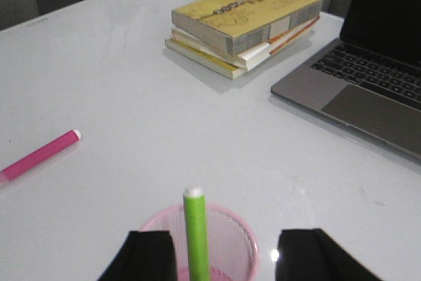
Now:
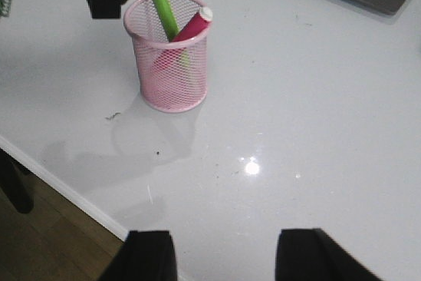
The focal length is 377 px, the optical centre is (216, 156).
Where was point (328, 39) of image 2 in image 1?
[410, 228]
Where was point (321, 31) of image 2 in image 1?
[399, 215]
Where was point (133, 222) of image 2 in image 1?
out of view
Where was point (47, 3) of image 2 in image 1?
[52, 165]
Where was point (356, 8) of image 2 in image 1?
out of view
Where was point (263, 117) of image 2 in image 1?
out of view
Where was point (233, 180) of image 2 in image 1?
out of view
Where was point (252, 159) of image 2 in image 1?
out of view
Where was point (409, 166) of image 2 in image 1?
out of view
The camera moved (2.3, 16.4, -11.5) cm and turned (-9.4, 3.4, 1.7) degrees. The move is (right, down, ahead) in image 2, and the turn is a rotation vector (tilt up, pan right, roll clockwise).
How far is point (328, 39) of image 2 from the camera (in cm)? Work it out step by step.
Same point in image 1: (410, 228)
Lens distortion: small
Without the rotation = (410, 228) rotated by (9.4, -3.4, -1.7) degrees = (381, 159)
Shift in y = 159 - 39 = 120 px
Pixels from centre = 159 - 156 = 3 px
Depth = (focal length * move down - pixels from centre * move ahead) / shift = (377 * 16.4 - 3 * (-11.5)) / 120 = (6182.8 - (-34.5)) / 120 = 6217.3 / 120 = 51.8 cm
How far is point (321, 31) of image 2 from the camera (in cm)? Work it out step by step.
Same point in image 1: (399, 215)
Lens distortion: small
Without the rotation = (399, 215) rotated by (9.4, -3.4, -1.7) degrees = (371, 147)
Shift in y = 147 - 31 = 116 px
Pixels from centre = 147 - 156 = -9 px
Depth = (focal length * move down - pixels from centre * move ahead) / shift = (377 * 16.4 - (-9) * (-11.5)) / 116 = (6182.8 - 103.5) / 116 = 6079.3 / 116 = 52.4 cm
